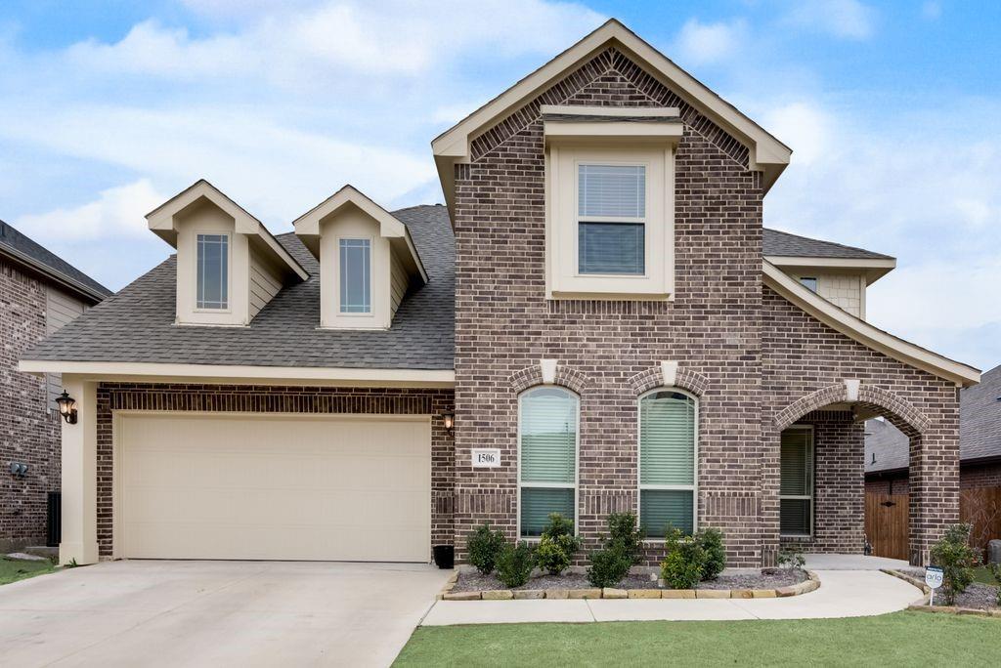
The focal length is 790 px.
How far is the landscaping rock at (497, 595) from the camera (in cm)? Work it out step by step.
Edge pixels: (481, 595), (513, 595)
Physical size: about 36.8 cm
Apparent size = 513 - 481 = 32 px
Distance from the camera = focal length * physical size / apparent size = 790 * 36.8 / 32 = 908.5 cm
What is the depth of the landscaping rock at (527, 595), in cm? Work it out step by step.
Edge pixels: (513, 594), (546, 594)
Physical size: about 39.3 cm
Apparent size = 546 - 513 = 33 px
Distance from the camera = focal length * physical size / apparent size = 790 * 39.3 / 33 = 940.8 cm
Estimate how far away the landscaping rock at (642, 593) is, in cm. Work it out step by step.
Edge pixels: (627, 594), (661, 593)
Physical size: about 39.1 cm
Apparent size = sqrt((661 - 627)^2 + (594 - 593)^2) = 34 px
Distance from the camera = focal length * physical size / apparent size = 790 * 39.1 / 34 = 908.5 cm
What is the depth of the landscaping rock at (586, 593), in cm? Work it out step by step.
Edge pixels: (567, 594), (602, 593)
Physical size: about 41.4 cm
Apparent size = sqrt((602 - 567)^2 + (594 - 593)^2) = 35 px
Distance from the camera = focal length * physical size / apparent size = 790 * 41.4 / 35 = 934.5 cm
